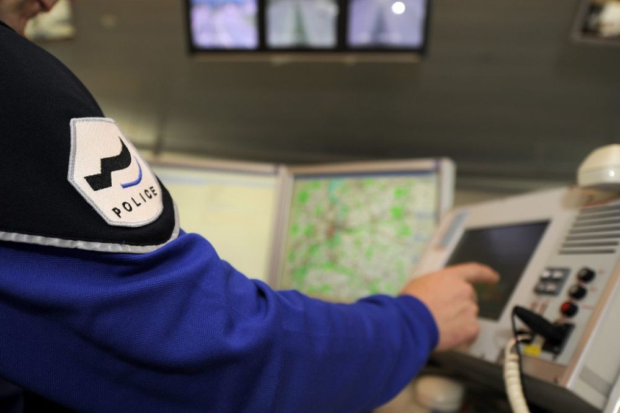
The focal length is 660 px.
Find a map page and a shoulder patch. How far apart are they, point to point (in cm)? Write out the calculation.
Map page: pixel (358, 233), depth: about 136.9 cm
Shoulder patch: pixel (113, 173), depth: about 54.2 cm
Difference in the image plane: about 27.5 cm
Depth difference = 136.9 - 54.2 = 82.7 cm
Distance = sqrt(difference in the image plane^2 + depth difference^2) = sqrt(27.5^2 + 82.7^2) = 87.2 cm
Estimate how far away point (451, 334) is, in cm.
74.8
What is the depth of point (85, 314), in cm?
52.3
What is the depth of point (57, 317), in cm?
52.8
